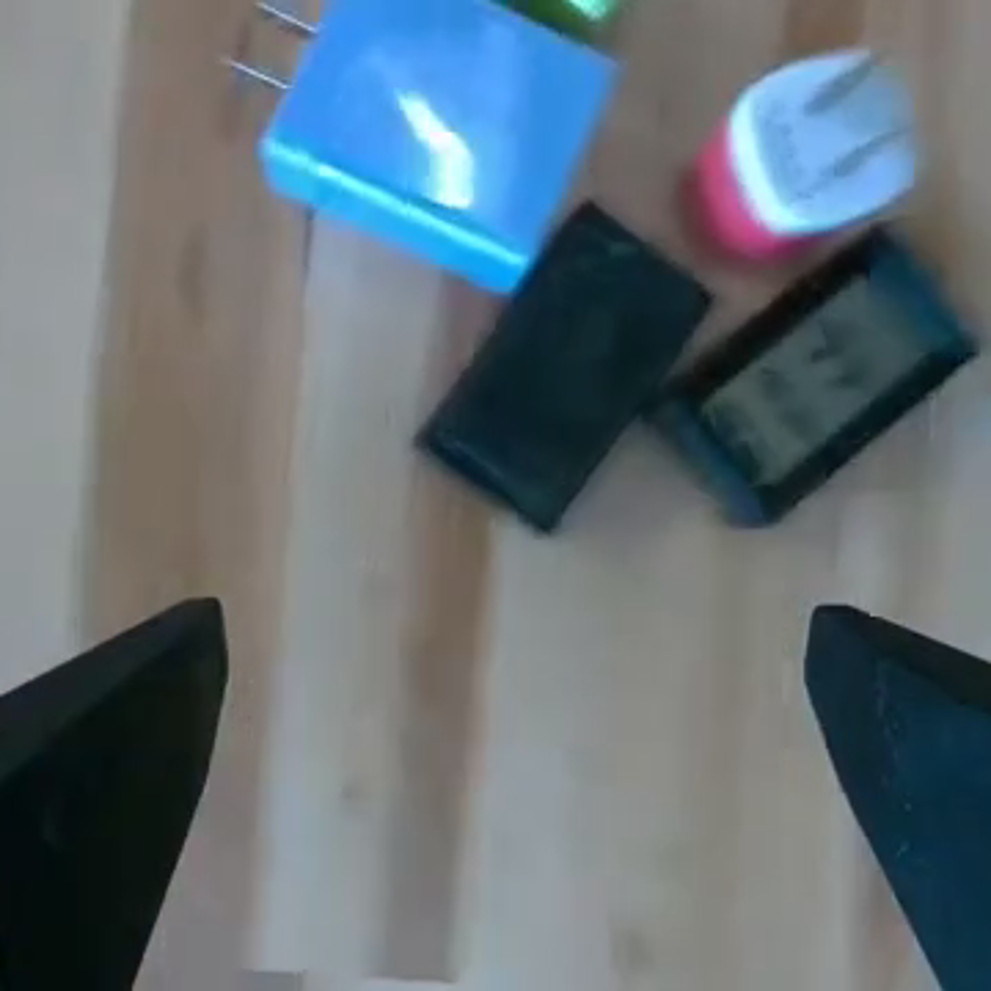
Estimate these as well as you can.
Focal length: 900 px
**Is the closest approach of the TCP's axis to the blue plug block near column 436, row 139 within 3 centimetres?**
No

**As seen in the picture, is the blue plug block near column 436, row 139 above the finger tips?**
Yes

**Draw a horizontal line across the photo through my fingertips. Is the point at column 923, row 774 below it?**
Yes

